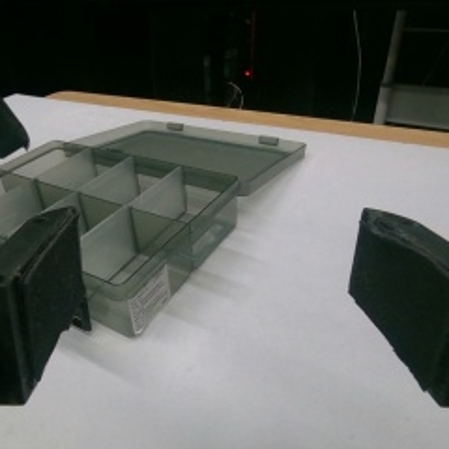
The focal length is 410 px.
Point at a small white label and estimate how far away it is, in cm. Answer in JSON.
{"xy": [154, 296], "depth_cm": 22.9}
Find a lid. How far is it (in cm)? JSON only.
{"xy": [249, 156], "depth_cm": 40.3}
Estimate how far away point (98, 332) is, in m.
0.233
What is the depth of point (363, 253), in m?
0.098
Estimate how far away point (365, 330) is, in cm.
22.0
